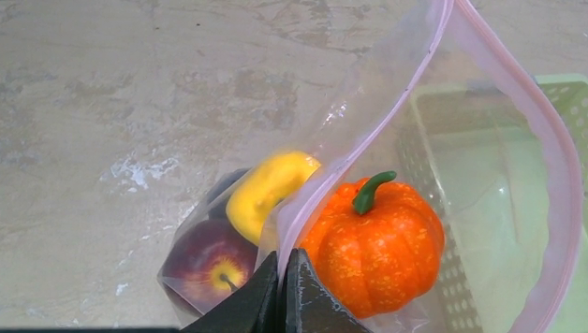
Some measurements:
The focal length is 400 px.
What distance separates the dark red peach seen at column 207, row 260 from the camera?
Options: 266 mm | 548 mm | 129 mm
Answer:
266 mm
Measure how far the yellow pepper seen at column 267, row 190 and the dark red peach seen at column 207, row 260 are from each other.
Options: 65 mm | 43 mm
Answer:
65 mm
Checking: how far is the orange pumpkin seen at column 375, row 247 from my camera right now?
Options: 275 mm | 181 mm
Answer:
181 mm
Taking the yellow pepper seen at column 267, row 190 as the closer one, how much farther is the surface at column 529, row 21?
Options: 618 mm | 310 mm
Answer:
310 mm
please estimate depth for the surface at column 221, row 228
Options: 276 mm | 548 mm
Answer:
276 mm
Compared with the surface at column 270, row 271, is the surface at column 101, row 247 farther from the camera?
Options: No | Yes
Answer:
Yes
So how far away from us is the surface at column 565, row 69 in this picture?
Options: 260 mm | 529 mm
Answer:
529 mm
